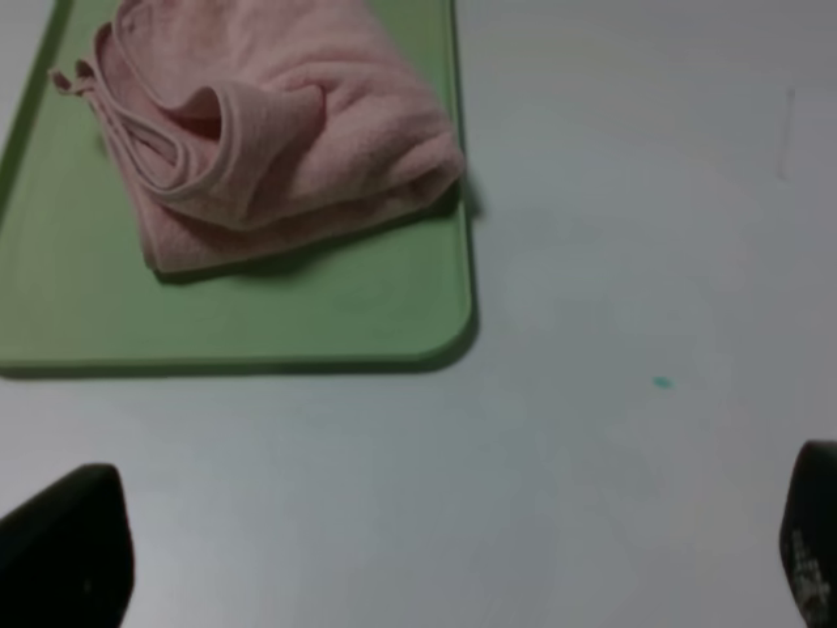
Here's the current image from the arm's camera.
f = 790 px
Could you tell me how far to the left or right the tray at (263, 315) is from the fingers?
left by 3.5 inches
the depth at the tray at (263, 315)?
16.9 inches
